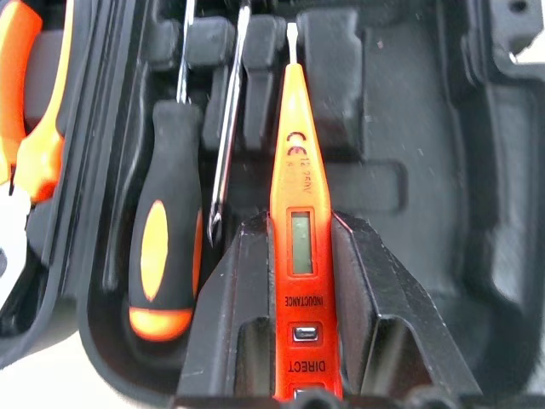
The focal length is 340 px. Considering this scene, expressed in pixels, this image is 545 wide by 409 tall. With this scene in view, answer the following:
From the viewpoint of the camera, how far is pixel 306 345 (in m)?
0.083

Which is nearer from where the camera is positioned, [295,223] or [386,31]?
[295,223]

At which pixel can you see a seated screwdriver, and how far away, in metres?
[165, 238], 0.110 metres

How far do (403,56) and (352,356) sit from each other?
105 mm

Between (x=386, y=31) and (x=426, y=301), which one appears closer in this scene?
(x=426, y=301)

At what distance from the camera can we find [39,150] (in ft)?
0.403

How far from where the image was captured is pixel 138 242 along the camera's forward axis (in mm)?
112

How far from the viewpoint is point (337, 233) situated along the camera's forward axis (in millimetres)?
83

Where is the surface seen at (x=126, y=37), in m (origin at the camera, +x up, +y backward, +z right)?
(0.063, -0.123, -0.054)

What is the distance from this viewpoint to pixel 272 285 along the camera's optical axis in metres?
0.065

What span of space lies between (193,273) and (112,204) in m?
0.036

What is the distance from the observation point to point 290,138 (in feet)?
0.317

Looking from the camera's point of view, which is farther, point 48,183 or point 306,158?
point 48,183

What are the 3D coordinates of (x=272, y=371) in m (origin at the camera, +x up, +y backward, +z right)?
(-0.030, -0.062, 0.000)

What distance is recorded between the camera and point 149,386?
10.3 cm

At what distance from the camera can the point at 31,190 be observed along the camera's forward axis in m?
0.122

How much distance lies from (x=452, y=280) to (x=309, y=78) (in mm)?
78

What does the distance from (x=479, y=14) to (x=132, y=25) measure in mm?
117
